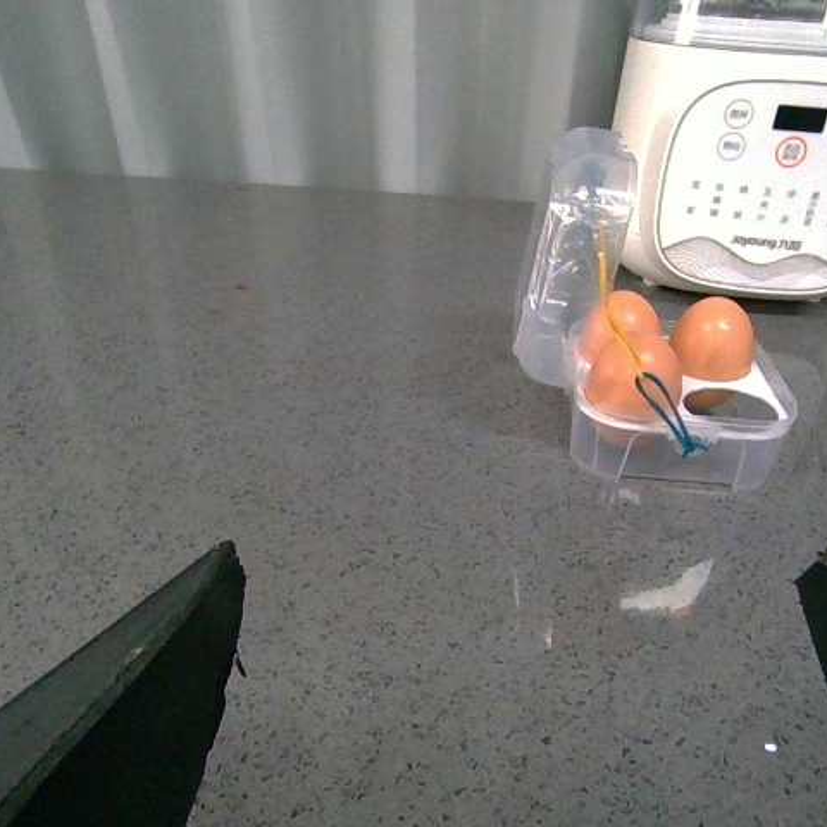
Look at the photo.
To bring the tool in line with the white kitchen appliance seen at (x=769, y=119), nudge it right.
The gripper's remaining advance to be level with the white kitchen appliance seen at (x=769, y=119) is 0.395m.
